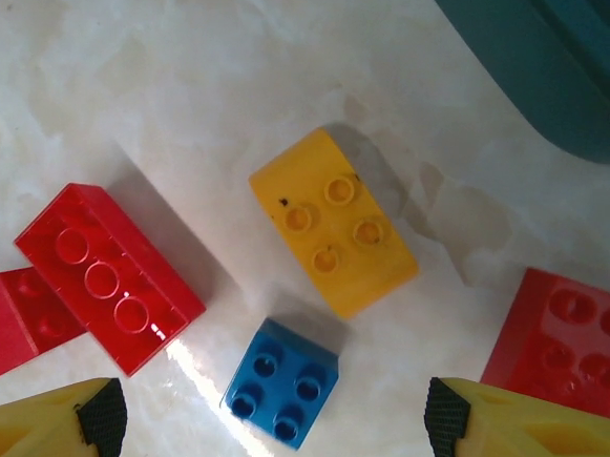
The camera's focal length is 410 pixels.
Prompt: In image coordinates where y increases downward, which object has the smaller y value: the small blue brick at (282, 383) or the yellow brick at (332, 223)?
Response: the yellow brick

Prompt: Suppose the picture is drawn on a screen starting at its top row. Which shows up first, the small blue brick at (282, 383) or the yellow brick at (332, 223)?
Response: the yellow brick

